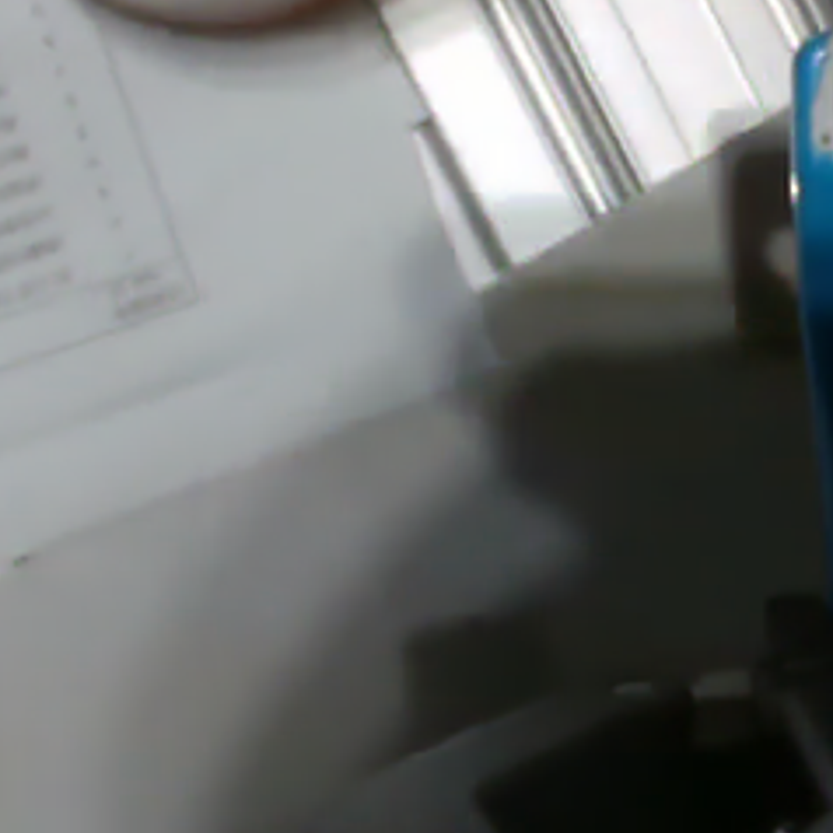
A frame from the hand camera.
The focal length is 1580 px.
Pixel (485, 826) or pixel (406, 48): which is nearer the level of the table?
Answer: pixel (406, 48)
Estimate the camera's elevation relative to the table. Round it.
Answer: ~0.26 metres
